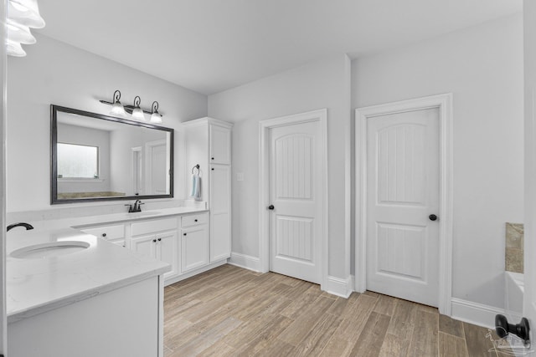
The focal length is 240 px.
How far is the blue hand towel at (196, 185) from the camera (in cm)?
329.3
